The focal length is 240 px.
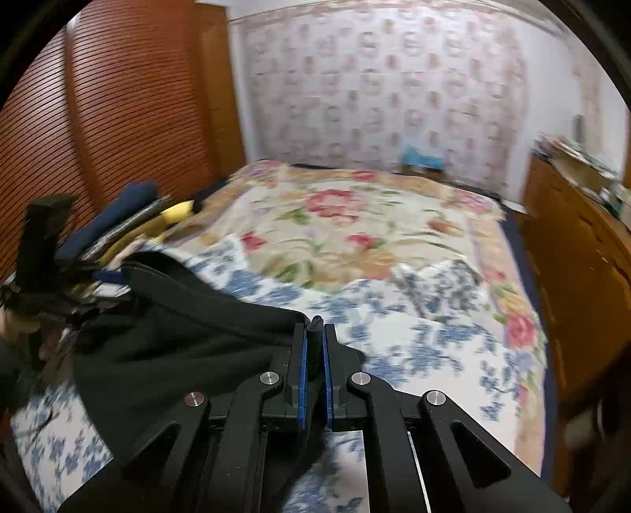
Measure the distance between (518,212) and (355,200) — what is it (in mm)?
1326

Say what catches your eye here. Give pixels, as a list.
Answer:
- black garment (169, 347)
- slatted wooden wardrobe (98, 118)

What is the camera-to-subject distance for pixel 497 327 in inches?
18.60

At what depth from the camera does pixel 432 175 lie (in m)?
1.38

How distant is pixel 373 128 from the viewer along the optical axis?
1551 mm

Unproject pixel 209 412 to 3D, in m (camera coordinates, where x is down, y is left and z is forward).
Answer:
(0.046, 0.034, 0.065)

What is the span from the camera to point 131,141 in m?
0.70

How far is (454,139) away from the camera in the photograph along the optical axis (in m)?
1.33

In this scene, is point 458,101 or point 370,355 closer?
point 370,355

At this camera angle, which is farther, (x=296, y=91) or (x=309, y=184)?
(x=296, y=91)

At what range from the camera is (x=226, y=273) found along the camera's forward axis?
12.05 inches

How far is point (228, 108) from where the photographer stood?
5.174 feet

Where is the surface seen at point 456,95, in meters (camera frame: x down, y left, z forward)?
(-1.164, -0.941, 1.124)

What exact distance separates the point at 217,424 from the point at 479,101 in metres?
1.90

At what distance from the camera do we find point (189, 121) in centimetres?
94.1

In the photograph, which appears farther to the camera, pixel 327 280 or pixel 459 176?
pixel 459 176

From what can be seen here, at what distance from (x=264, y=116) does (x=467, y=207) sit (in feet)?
5.76

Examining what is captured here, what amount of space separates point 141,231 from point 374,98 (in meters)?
1.71
